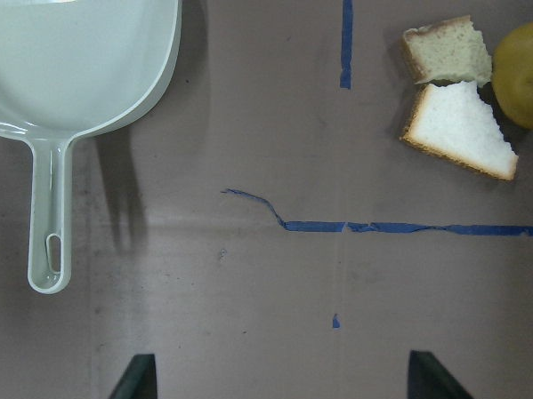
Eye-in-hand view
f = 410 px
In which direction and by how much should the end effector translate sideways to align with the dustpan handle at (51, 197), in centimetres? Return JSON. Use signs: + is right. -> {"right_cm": -17.8}
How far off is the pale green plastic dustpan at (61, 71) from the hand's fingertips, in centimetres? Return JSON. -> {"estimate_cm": 37.0}
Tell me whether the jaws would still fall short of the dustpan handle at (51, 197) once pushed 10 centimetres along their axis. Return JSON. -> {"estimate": true}
